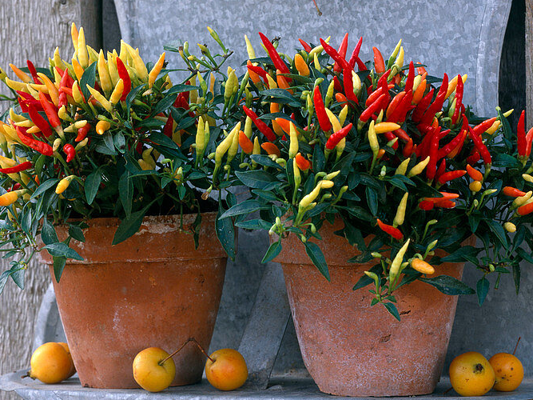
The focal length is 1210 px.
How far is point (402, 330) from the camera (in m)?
0.836
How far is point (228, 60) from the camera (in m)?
1.010
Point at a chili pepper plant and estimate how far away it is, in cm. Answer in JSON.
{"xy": [403, 172], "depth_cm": 79.0}
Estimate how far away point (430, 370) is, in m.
0.850
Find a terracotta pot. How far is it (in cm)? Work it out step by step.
Location: (365, 328)
Edges: (276, 259), (439, 374)
Size in pixels = sqrt((439 - 276)^2 + (374 - 259)^2) = 199 px
True size: about 13.8 cm
Depth = focal length * true size / size in pixels = 1210 * 13.8 / 199 = 83.9 cm
